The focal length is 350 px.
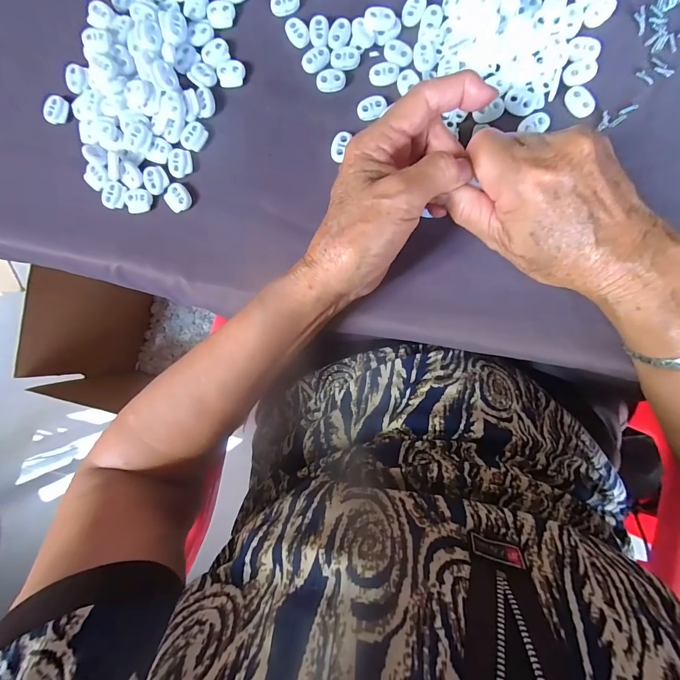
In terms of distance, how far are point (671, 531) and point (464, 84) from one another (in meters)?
0.373

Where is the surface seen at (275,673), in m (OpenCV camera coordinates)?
(-0.024, 0.126, 0.131)

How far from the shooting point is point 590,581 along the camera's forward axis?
16.7 cm

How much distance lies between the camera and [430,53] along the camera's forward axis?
25.8 centimetres

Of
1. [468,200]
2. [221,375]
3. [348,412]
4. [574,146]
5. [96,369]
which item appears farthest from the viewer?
[96,369]

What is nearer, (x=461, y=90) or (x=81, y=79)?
(x=461, y=90)

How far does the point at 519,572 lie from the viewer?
6.48 inches

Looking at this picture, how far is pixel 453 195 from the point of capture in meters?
0.206

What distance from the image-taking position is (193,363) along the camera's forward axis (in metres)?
0.234

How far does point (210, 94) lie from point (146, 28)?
0.222 feet

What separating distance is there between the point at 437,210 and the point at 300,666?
25.1 centimetres

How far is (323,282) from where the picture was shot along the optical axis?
0.202 meters

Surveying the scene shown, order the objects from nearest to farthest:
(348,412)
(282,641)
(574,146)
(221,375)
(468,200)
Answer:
(282,641) → (574,146) → (468,200) → (221,375) → (348,412)

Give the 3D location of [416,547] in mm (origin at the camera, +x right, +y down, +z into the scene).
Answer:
(36, 98, 164)

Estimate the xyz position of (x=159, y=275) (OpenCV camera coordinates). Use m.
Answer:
(-0.151, -0.054, 0.290)

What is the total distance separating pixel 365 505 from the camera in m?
0.186

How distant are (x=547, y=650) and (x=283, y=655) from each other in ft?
0.343

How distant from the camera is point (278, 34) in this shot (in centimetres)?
27.1

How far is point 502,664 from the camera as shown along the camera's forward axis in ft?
0.434

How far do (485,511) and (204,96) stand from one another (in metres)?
0.352

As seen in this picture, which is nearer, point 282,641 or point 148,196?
point 282,641

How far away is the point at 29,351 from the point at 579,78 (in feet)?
2.546

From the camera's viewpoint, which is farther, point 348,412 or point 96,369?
point 96,369
